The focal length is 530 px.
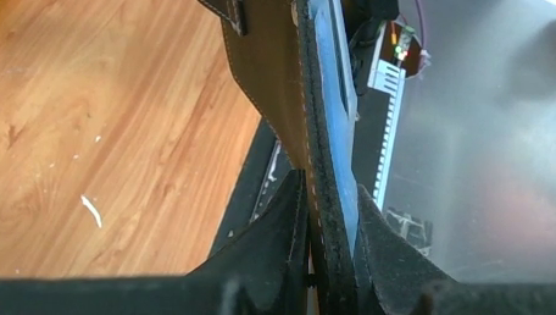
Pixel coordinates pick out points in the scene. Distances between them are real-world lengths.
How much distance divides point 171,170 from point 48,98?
0.135 metres

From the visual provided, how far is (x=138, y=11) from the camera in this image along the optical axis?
1.949 ft

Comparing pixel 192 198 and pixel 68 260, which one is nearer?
pixel 68 260

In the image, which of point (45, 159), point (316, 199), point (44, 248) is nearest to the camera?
point (316, 199)

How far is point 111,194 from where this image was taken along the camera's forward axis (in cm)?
50.2

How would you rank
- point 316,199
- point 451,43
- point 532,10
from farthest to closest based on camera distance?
point 532,10, point 451,43, point 316,199

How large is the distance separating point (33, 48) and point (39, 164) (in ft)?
0.415

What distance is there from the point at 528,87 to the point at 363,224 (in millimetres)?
721

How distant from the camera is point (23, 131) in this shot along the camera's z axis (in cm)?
50.5

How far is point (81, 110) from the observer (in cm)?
52.7

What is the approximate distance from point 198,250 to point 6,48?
10.72 inches

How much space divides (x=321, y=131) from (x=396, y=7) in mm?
501

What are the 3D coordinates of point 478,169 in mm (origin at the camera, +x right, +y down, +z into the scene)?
(249, 15, 633)

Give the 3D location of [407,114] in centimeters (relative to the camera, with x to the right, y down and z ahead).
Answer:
(16.2, -5.4, 64.0)

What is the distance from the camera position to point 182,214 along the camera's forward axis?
51.1 cm

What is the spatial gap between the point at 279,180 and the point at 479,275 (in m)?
0.244

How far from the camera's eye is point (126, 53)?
567 mm

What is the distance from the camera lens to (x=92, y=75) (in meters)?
0.546

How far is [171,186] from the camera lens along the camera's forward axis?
520 mm

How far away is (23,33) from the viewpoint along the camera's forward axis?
544 mm

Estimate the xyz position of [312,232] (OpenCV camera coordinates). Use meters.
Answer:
(0.007, 0.015, 0.105)

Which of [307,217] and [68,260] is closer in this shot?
[307,217]
